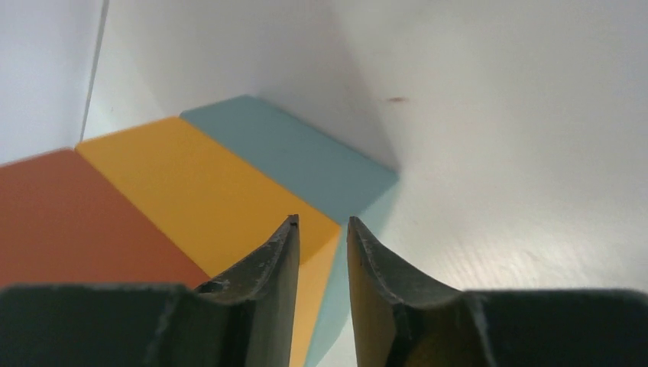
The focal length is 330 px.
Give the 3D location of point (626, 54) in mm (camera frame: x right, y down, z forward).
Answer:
(132, -57, 144)

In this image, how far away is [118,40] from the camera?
0.424m

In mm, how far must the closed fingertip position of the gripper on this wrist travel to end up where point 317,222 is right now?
40

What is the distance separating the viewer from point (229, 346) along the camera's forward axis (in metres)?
0.050

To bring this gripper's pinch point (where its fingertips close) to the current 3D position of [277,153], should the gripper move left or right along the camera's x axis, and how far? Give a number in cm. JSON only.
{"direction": "left", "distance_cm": 3.4}

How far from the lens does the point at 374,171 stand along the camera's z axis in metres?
0.241

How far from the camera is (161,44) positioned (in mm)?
365

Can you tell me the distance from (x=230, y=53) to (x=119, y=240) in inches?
8.07

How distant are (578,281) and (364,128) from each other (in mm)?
166

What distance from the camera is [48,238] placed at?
154 millimetres

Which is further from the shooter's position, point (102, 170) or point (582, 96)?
point (102, 170)

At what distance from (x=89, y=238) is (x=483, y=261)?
0.777 feet

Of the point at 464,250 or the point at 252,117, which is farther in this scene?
the point at 252,117

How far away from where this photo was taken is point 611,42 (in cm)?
14.5

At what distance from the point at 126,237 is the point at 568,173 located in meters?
0.232

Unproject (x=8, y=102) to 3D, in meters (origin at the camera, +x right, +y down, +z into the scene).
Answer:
(-0.503, -0.129, 0.515)

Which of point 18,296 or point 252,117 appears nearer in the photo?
point 18,296

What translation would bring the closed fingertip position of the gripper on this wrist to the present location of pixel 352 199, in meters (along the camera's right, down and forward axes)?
(0.018, -0.007, 0.062)

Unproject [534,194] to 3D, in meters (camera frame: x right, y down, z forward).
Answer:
(0.121, 0.006, 0.191)

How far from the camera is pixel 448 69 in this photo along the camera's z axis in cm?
19.2

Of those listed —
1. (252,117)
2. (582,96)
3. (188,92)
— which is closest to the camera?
(582,96)

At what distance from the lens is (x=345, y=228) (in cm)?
19.2

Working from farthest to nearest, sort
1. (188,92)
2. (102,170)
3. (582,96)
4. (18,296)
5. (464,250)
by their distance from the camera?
(188,92), (464,250), (102,170), (582,96), (18,296)

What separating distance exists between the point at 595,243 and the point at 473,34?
134mm

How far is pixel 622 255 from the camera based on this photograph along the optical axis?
176 mm

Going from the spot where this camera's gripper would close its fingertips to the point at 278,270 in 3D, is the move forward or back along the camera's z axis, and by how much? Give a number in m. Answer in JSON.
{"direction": "back", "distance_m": 0.063}

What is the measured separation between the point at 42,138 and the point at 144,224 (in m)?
0.703
